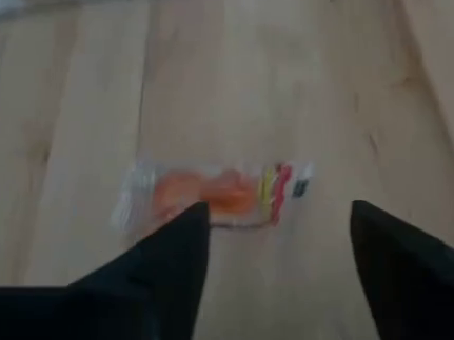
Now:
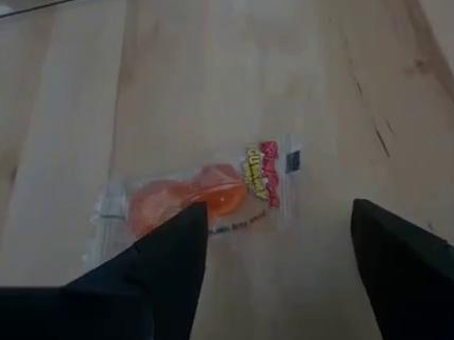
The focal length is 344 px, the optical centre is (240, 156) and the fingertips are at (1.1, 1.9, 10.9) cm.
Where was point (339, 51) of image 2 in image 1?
[340, 65]
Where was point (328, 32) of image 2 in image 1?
[330, 47]
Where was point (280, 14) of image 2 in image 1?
[289, 27]
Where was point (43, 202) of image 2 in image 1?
[74, 183]
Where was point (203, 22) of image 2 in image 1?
[220, 30]
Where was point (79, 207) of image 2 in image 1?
[107, 190]
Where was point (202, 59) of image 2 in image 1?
[219, 65]
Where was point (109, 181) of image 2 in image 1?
[134, 167]
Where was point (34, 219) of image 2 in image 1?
[66, 197]
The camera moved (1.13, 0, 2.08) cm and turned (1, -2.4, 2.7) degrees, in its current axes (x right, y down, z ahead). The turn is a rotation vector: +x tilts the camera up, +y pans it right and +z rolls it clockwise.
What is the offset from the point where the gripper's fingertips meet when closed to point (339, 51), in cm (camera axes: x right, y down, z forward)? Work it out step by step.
Match in image 1: (340, 65)
Lens distortion: small
With the camera's turn undone = (340, 65) rotated by (-1, 2.4, -2.7) degrees = (351, 65)
Shift in y = 65 − 51 = 14 px
Pixels from centre = 65 − 156 = -91 px
Depth = (focal length × move down − pixels from centre × move ahead) / shift = (344 × 0 − (-91) × 2.08) / 14 = (0 − (-189.28)) / 14 = 189.28 / 14 = 13.5 cm
Right of the camera = (x − centre x) × depth / focal length = (339 − 240) × 13.5 / 344 = 3.9 cm
Down from the camera = (y − centre y) × depth / focal length = (51 − 156) × 13.5 / 344 = -4.1 cm
From the fingertips = (right, down, depth) − fingertips = (3.9, -4.1, 13.5) − (1.1, 1.9, 10.9) = (2.8, -6.0, 2.6) cm
If I closed now, would that point be between the fingertips? no
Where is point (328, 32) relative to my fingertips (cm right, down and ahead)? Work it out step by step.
Match in image 1: (330, 47)
Lens distortion: small
With the camera's turn undone = (330, 47) rotated by (-1, 2.4, -2.7) degrees = (340, 48)
Shift in y = 48 − 32 = 16 px
Pixels from centre = 48 − 156 = -108 px
Depth = (focal length × move down − pixels from centre × move ahead) / shift = (344 × 0 − (-108) × 2.08) / 16 = (0 − (-224.64)) / 16 = 224.64 / 16 = 14.0 cm
Right of the camera = (x − centre x) × depth / focal length = (328 − 240) × 14.0 / 344 = 3.6 cm
Down from the camera = (y − centre y) × depth / focal length = (32 − 156) × 14.0 / 344 = -5.0 cm
From the fingertips = (right, down, depth) − fingertips = (3.6, -5.0, 14.0) − (1.1, 1.9, 10.9) = (2.5, -6.9, 3.1) cm
If I closed now, would that point be between the fingertips? no
